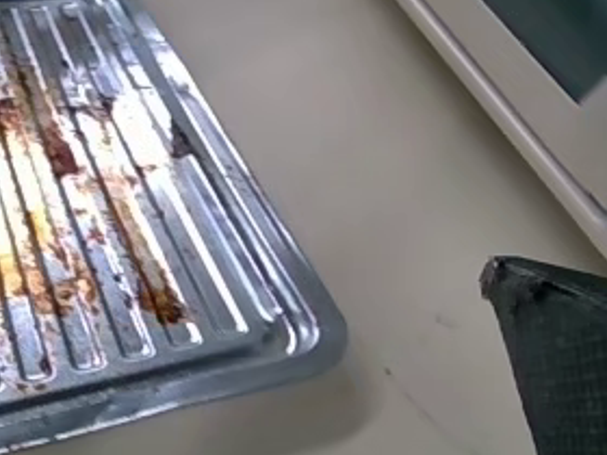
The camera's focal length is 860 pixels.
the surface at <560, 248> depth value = 0.278 meters
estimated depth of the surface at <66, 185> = 0.253 meters
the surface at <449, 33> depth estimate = 0.316 meters
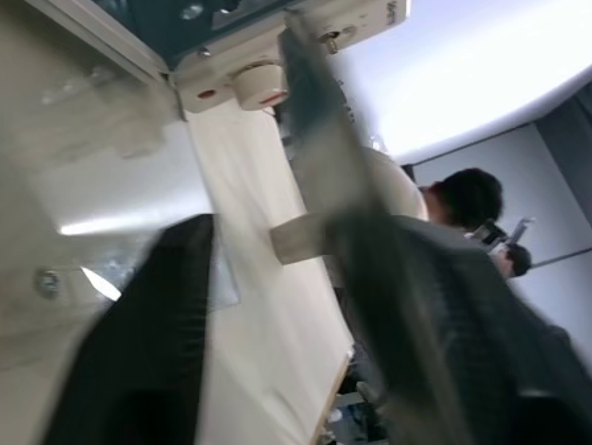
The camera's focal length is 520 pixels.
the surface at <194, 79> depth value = 0.367 meters
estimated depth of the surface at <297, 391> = 0.436 meters
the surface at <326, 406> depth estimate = 0.505 meters
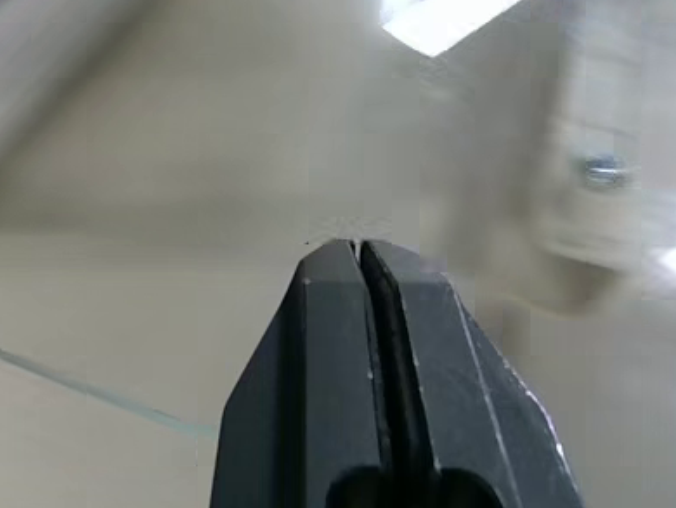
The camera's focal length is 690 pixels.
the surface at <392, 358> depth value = 0.069 meters
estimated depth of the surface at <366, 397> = 0.066 meters
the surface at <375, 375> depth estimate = 0.068 meters
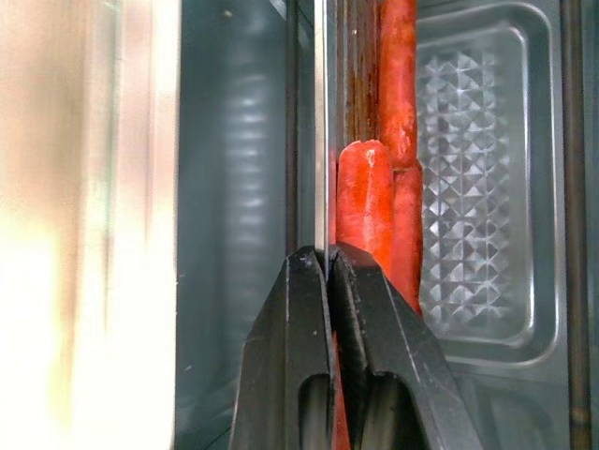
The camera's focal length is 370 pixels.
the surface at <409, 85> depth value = 0.148 meters
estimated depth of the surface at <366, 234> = 0.100 meters
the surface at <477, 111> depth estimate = 0.253 meters
